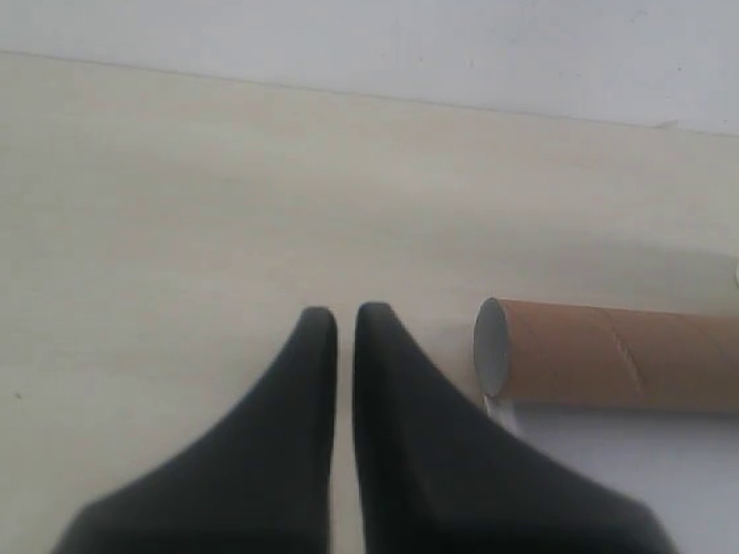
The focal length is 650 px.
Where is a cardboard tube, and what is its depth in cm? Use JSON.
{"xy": [540, 352], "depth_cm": 32.1}
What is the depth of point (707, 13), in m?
0.610
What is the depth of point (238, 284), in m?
0.408
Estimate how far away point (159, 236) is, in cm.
44.0
